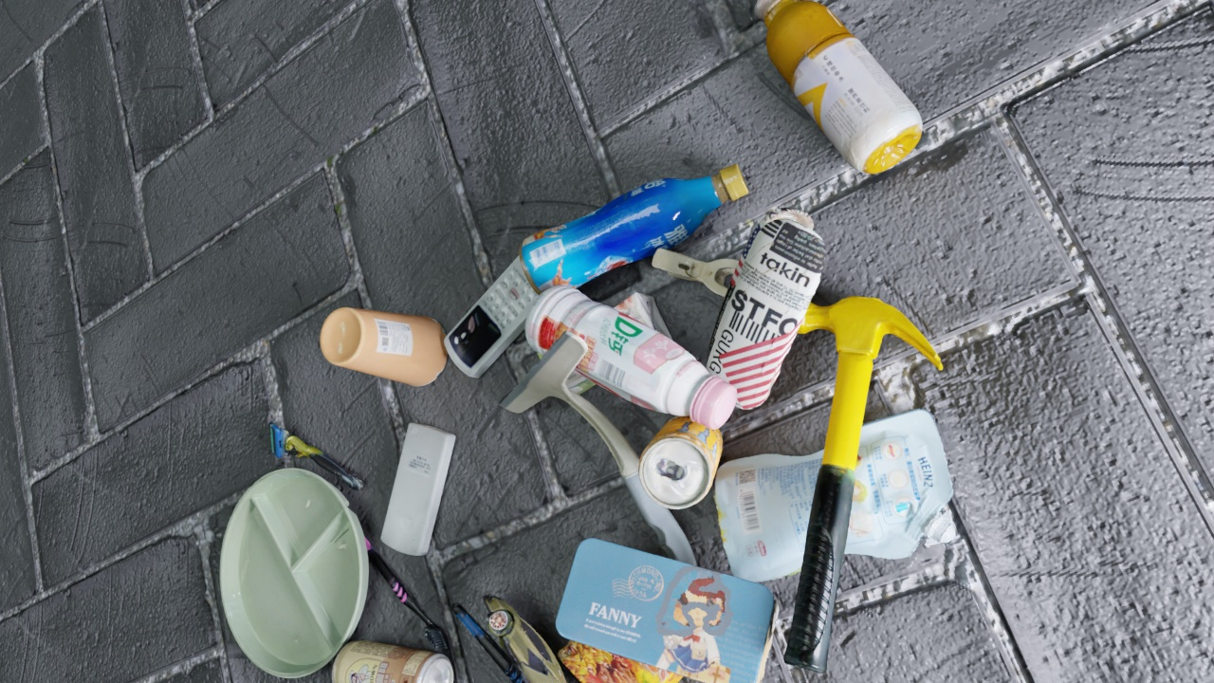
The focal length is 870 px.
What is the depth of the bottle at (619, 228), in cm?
81.5
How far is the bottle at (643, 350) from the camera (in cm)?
74.5
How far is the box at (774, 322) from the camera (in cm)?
72.1
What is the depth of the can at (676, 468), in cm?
72.1
